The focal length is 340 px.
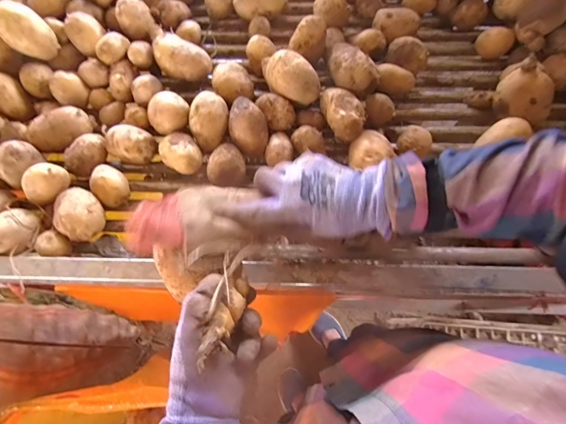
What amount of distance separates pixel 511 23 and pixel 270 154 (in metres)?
0.41

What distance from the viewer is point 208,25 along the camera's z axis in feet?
1.85

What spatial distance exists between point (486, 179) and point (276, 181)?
0.18m

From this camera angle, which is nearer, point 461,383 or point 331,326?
point 461,383

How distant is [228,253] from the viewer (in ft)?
0.99

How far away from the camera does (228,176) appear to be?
1.458 feet

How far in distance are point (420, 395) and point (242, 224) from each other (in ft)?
0.65

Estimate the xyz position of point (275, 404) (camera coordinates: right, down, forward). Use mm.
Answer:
(-25, 584, 1020)

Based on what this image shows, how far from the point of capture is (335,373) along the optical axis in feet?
1.48

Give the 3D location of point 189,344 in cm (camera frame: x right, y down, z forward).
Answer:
(-7.6, 10.7, 27.2)

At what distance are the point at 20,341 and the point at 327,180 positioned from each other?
2.166 feet

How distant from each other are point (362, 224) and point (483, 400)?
6.38 inches

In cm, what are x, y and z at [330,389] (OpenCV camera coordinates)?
(5.5, 20.9, 39.8)

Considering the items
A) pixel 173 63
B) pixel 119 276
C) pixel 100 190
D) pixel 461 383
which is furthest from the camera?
pixel 173 63

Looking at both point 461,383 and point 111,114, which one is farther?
point 111,114

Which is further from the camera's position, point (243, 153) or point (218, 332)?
point (243, 153)

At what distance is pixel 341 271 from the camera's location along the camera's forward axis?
385 millimetres

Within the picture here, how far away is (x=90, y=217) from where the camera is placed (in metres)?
0.43

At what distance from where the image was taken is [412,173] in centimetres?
29.4

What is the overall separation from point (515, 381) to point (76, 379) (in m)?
0.95

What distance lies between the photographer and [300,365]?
3.433 ft

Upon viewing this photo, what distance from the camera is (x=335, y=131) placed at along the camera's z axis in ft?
1.48

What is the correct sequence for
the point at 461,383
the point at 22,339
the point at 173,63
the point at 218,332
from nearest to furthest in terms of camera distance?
1. the point at 461,383
2. the point at 218,332
3. the point at 173,63
4. the point at 22,339
